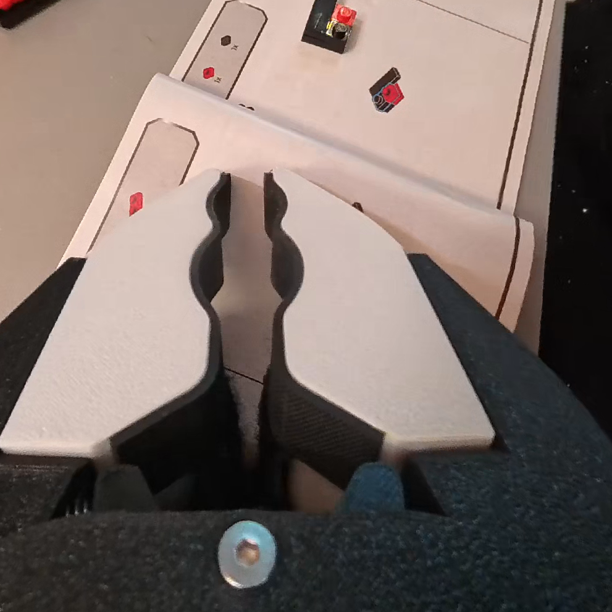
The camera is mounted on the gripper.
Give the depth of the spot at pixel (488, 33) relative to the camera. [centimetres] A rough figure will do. 19
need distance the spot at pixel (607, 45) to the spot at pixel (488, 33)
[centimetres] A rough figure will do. 6
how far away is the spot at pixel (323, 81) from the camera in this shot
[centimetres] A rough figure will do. 17
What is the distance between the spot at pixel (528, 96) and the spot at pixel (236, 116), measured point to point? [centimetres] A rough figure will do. 12
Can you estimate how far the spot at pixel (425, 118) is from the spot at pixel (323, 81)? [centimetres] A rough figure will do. 4
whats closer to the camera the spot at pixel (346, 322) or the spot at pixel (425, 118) spot at pixel (346, 322)
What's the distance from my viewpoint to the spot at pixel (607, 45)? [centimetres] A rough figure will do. 21
